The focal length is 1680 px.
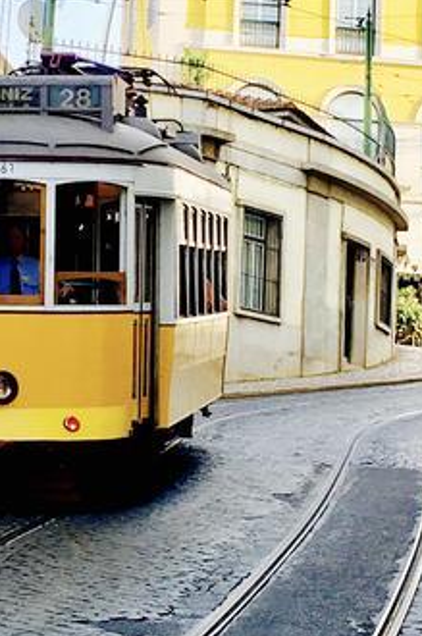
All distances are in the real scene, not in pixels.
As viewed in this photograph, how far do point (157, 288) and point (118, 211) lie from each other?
83cm

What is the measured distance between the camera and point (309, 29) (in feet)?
150

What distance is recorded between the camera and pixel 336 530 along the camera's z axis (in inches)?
465

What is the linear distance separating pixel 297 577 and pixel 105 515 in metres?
2.47

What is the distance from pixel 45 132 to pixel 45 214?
64cm

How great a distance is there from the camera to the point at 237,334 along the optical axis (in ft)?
93.7

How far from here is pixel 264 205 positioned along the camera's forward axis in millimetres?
29279

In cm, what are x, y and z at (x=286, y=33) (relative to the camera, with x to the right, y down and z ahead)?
(206, -773, 4552)

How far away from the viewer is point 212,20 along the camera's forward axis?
4530 centimetres

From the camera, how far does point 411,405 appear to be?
2401 cm

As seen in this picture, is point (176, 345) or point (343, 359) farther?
point (343, 359)

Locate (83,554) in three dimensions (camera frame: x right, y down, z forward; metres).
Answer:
(-0.78, 1.45, 10.42)

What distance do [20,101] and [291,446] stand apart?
6.08m

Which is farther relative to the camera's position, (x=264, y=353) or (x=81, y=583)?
(x=264, y=353)

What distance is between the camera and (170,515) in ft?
39.9

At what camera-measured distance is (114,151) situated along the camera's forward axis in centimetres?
1208

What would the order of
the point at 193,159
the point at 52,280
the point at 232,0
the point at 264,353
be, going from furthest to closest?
the point at 232,0
the point at 264,353
the point at 193,159
the point at 52,280

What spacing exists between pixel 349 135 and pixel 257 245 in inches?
594

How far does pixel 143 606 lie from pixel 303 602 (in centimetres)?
91

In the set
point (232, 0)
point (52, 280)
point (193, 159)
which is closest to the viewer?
point (52, 280)

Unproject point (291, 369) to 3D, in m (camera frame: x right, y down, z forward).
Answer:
(1.44, 0.91, 30.31)

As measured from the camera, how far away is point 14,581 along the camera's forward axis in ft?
31.1

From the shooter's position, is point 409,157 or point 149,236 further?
point 409,157
